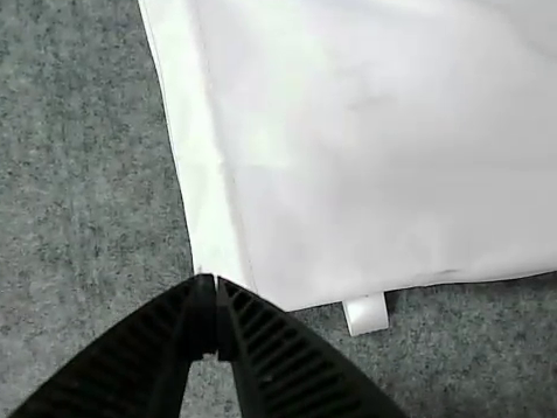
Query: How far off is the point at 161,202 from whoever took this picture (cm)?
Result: 20.2 cm
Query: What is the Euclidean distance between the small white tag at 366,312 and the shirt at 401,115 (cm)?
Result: 7.3 cm
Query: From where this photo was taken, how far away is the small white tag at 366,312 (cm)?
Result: 19.8 cm
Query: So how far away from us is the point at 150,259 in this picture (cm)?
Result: 20.3 cm
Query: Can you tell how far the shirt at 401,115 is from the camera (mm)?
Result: 196 mm
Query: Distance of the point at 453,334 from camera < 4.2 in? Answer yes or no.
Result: no
